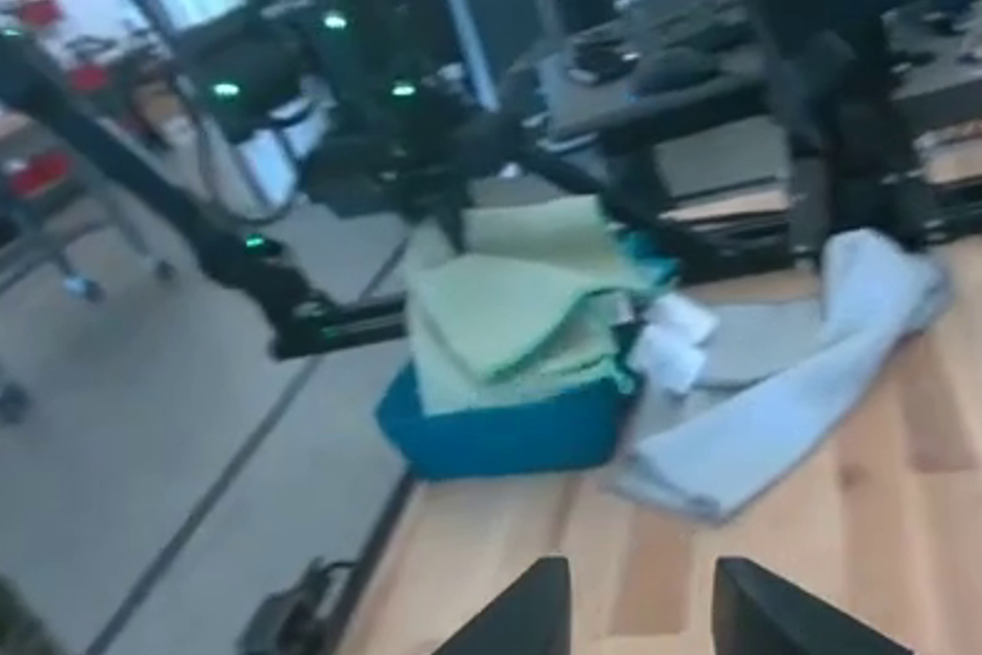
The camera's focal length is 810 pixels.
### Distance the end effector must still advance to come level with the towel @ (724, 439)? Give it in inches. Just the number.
16.2

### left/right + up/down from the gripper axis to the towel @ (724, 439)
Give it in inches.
right: 3.8, down: 5.1

